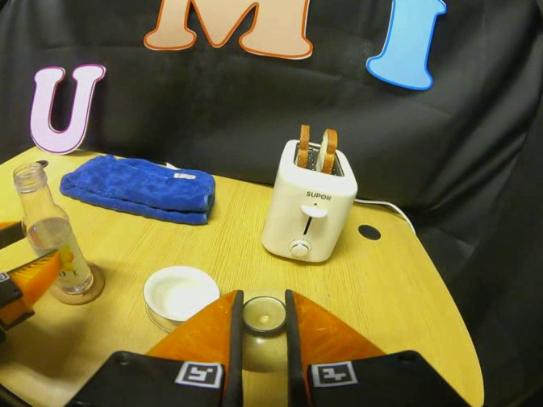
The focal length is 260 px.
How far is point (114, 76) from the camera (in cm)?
56.5
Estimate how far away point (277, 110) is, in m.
0.579
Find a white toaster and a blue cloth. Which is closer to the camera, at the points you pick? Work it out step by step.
White toaster: pixel (314, 195), depth ≈ 36.5 cm
Blue cloth: pixel (127, 185), depth ≈ 49.8 cm
Comparison: 36.5 < 49.8
Closer to the camera: white toaster
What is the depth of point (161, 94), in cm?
58.4
